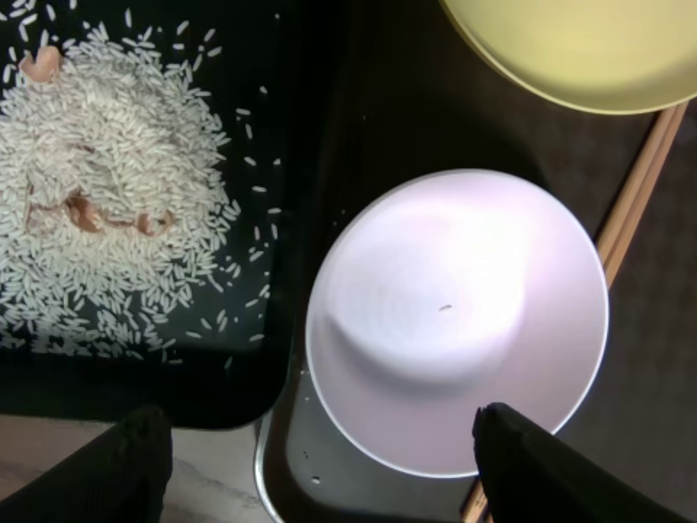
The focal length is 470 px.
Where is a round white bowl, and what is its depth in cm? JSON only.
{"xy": [456, 313], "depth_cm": 22.3}
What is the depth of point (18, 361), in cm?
20.1
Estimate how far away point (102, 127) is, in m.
0.191
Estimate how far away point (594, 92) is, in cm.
21.4
